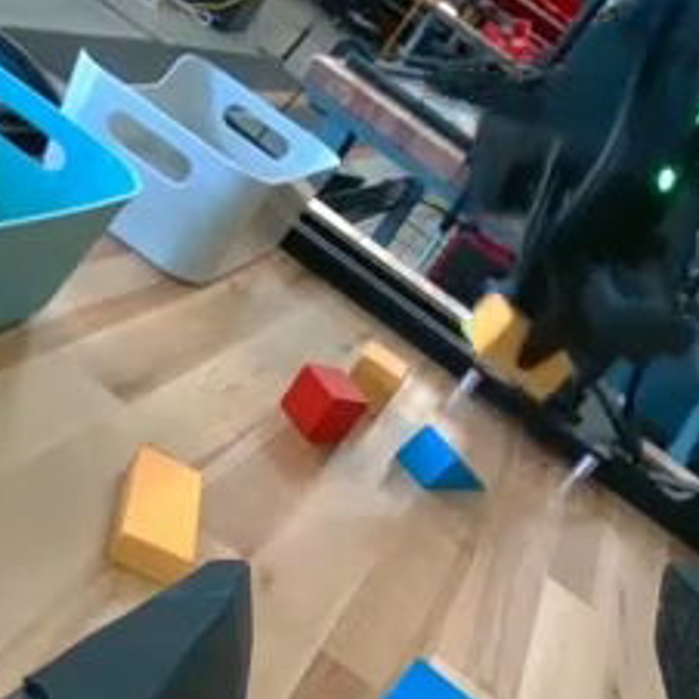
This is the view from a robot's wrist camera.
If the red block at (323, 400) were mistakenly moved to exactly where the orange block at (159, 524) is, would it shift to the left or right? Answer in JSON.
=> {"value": "left"}
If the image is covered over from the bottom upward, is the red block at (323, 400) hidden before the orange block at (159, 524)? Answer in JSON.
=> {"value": "no"}
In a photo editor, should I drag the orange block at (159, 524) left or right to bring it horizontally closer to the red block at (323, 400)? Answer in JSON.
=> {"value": "right"}
